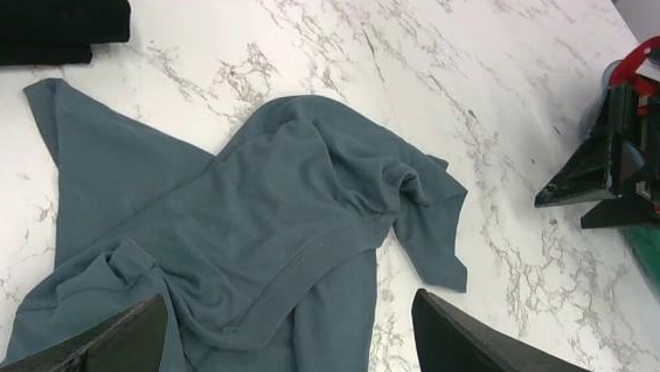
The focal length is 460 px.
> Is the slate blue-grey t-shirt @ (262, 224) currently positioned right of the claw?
no
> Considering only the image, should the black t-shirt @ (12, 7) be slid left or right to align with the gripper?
right
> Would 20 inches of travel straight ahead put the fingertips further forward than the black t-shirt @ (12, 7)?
yes
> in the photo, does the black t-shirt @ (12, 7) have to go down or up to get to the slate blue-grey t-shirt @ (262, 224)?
down
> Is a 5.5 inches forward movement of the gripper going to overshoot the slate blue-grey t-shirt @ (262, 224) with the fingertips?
no
